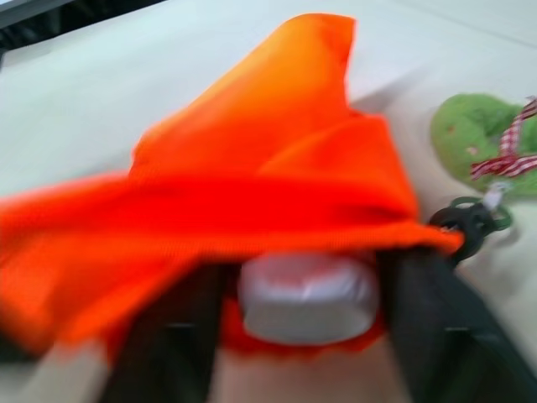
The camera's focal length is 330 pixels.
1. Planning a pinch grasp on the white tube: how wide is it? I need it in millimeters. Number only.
32
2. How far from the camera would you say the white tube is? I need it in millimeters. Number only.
71
